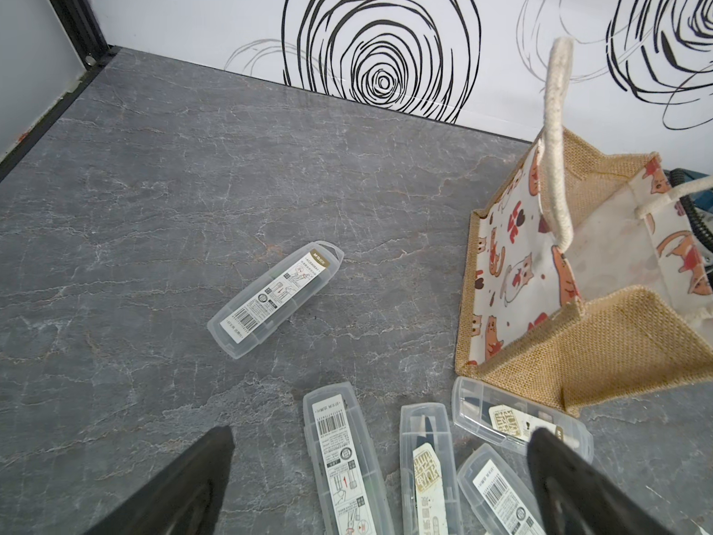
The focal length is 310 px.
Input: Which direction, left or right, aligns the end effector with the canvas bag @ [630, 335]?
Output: Looks like right.
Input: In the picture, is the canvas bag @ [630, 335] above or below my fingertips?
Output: In the picture, the canvas bag @ [630, 335] is above the fingertips.
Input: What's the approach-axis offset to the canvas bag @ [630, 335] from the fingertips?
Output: Approximately 12.2 cm.
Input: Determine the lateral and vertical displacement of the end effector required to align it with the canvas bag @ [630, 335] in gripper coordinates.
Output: Shift 19.0 cm right and 6.3 cm down.
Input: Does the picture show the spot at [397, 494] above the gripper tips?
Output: No.
